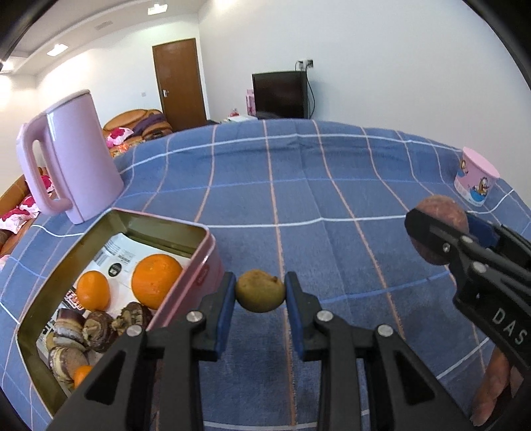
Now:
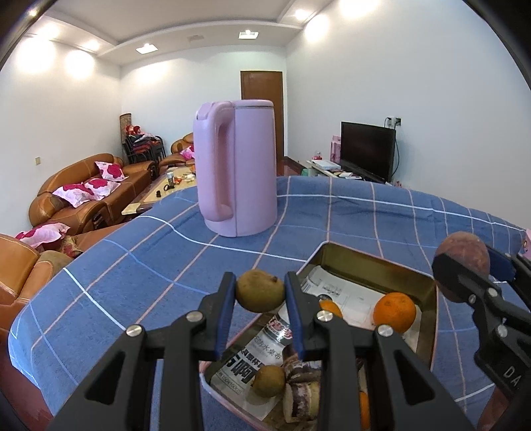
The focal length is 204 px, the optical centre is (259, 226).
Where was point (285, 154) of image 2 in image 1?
[208, 118]
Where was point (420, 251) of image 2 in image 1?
[268, 188]
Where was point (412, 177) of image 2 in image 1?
[330, 114]
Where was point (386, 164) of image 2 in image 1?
[300, 107]
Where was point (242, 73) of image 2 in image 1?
[154, 48]
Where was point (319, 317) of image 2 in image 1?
on the gripper
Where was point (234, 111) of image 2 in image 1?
[46, 117]
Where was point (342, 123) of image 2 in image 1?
[253, 76]
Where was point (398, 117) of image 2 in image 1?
[309, 59]
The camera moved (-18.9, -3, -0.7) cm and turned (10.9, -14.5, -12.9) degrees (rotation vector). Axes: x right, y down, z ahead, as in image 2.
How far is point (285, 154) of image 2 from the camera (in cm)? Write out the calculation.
Match in image 1: (208, 118)
Lens distortion: too large to triangulate
Estimated depth ≈ 421.3 cm
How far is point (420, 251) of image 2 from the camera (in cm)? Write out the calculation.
Match in image 1: (268, 188)
Lens distortion: too large to triangulate
Estimated depth ≈ 26.2 cm
